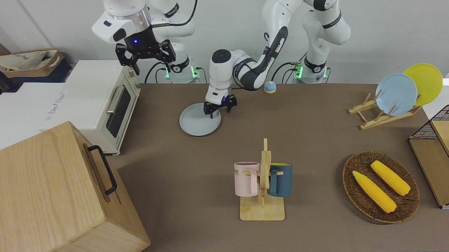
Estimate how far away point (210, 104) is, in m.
1.04
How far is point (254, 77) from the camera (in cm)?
87.3
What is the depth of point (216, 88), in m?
0.93
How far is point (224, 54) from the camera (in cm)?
85.2
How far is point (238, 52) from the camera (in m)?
0.92
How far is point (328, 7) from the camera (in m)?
0.88
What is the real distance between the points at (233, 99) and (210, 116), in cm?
13.4
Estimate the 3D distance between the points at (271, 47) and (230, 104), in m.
0.36
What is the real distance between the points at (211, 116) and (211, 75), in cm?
25.0
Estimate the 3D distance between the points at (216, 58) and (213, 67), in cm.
3.5
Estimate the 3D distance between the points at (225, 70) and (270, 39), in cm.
19.6
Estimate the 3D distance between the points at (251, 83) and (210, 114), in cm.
29.9
